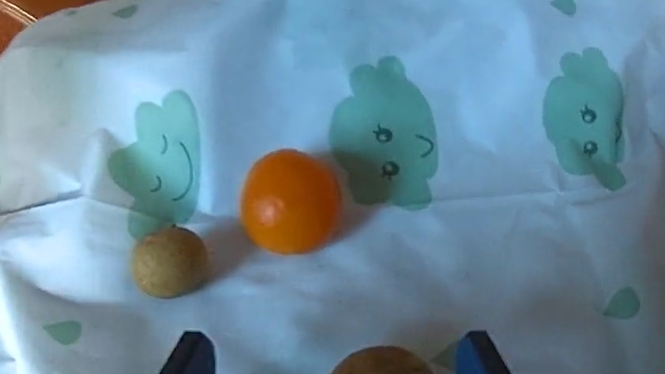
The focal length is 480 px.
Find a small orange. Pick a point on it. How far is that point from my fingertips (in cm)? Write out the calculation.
Where the fingertips would meet: at (332, 344), depth ≈ 13.1 cm
Small orange: at (288, 189), depth ≈ 16.2 cm
Ahead = object depth - fingertip depth = 16.2 - 13.1 = 3.1 cm
Right of the fingertips ≈ -1.5 cm
Down from the fingertips ≈ -4.5 cm
Distance = √(ahead² + right² + down²) = √(3.1² + (-1.5)² + (-4.5)²) = 5.7 cm
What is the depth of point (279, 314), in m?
0.157
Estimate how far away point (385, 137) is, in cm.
19.7
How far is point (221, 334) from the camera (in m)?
0.153
